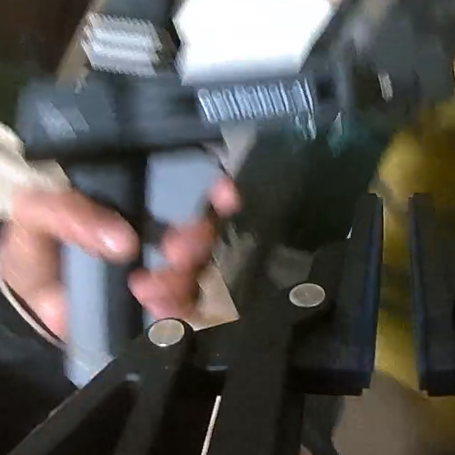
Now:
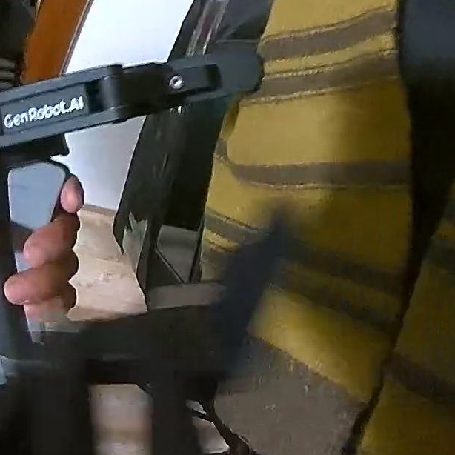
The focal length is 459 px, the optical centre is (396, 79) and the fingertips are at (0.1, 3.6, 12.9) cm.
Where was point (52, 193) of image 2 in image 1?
[200, 191]
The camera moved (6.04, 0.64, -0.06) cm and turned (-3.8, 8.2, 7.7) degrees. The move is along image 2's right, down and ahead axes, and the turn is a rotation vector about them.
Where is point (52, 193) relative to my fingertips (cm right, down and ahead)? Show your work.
Same point in image 1: (200, 191)
Lens distortion: too large to triangulate
Depth ~ 15.4 cm
Right of the camera ~ -15.0 cm
Down from the camera ~ 5.0 cm
From the fingertips = (right, down, depth) - fingertips = (-15.0, 5.0, 15.4) - (0.1, 3.6, 12.9) = (-15.1, 1.4, 2.5) cm
If I closed now, would that point be between the fingertips? no
